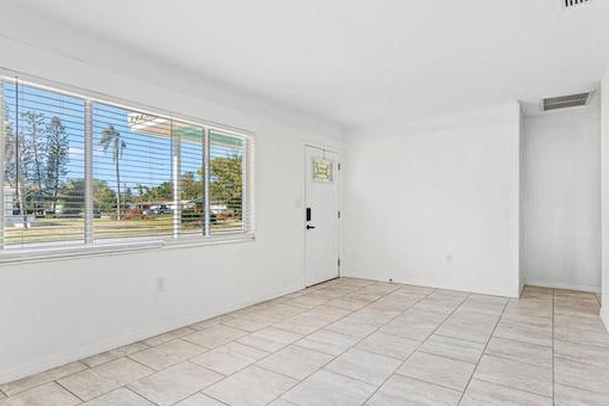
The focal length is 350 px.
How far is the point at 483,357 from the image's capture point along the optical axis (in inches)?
109

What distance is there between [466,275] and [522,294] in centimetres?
75

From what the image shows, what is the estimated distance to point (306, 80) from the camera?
389 cm

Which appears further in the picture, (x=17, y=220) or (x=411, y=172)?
(x=411, y=172)

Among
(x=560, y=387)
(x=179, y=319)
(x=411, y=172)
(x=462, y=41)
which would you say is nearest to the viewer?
(x=560, y=387)

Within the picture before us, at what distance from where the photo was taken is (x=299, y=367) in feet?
8.77

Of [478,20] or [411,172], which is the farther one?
[411,172]

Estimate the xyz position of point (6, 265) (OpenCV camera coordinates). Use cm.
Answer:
(-206, 43, 252)

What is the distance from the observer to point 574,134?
499cm

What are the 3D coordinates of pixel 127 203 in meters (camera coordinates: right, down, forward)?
(-1.60, 0.01, 3.25)

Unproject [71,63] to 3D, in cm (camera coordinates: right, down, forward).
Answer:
(-182, -109, 285)

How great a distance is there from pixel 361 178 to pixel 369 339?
3329 millimetres

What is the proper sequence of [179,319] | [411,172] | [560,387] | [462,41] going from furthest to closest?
[411,172]
[179,319]
[462,41]
[560,387]

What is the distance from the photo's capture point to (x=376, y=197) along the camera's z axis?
19.3ft

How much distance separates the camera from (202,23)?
2.71m

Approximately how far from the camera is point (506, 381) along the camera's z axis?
2.38m

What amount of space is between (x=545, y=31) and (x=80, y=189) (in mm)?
3939

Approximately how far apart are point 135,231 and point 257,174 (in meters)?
1.62

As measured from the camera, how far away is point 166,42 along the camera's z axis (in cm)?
303

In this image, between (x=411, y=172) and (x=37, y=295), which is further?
(x=411, y=172)

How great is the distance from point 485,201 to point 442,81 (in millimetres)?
1928

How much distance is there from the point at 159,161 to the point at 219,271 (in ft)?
4.42

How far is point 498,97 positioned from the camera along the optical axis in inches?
172
